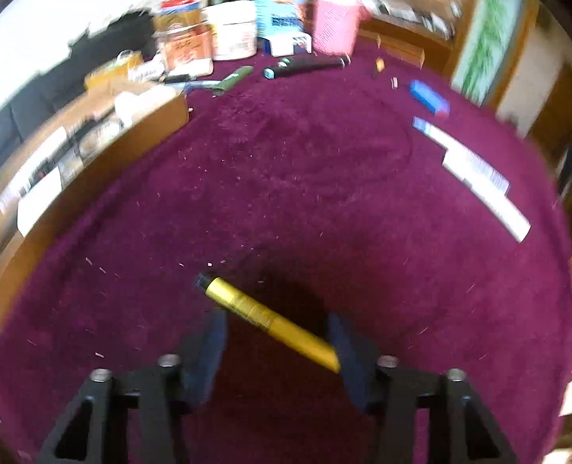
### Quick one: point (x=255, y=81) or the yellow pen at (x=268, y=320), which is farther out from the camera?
Point (x=255, y=81).

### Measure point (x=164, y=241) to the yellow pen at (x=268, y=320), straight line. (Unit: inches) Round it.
3 inches.

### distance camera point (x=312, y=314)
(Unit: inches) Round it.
5 inches.

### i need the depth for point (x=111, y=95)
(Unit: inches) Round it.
10 inches.

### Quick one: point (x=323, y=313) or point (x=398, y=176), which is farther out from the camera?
Point (x=398, y=176).

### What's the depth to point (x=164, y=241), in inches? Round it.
6 inches.

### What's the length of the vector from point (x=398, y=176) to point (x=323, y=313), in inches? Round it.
6 inches.

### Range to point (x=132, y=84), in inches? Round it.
9 inches.

